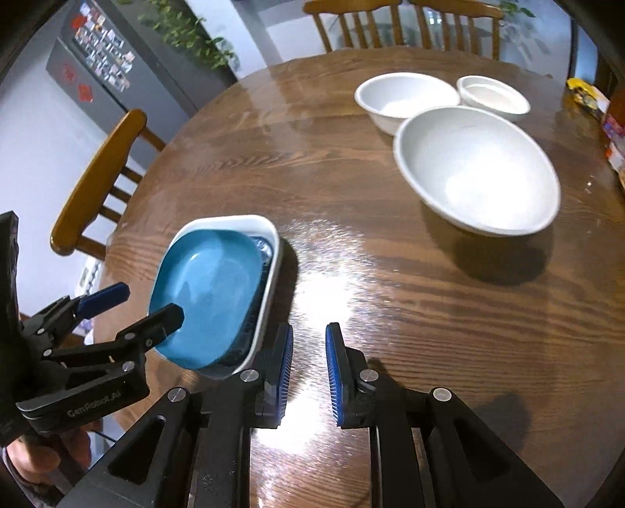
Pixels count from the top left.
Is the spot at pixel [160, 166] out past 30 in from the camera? No.
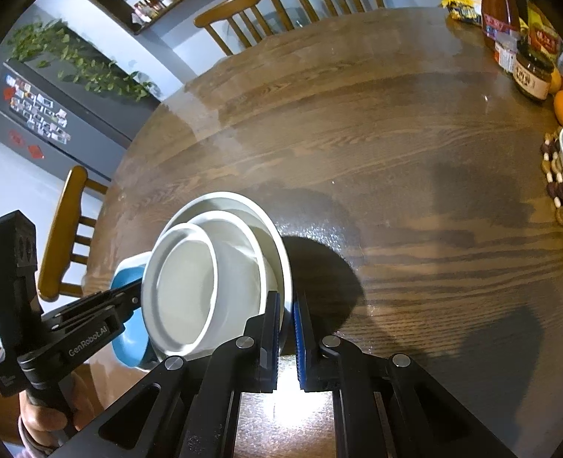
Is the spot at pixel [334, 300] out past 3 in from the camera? Yes.
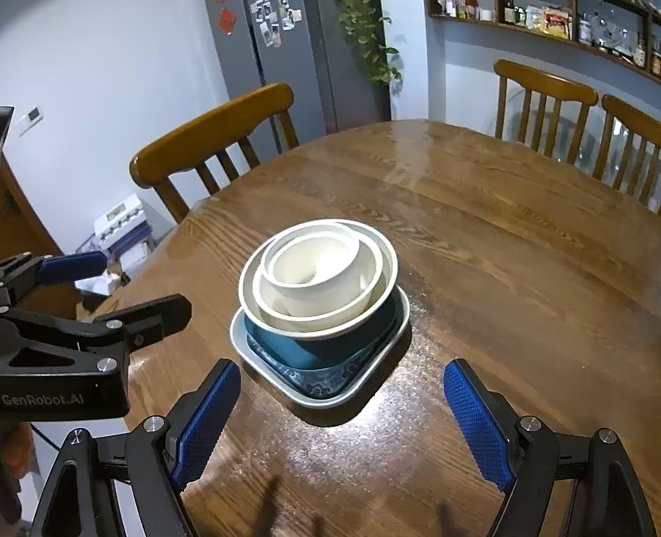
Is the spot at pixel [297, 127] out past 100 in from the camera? No.
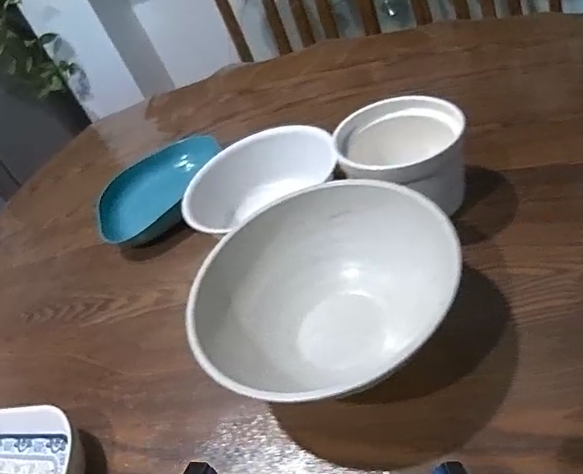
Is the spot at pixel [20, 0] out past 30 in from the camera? Yes.
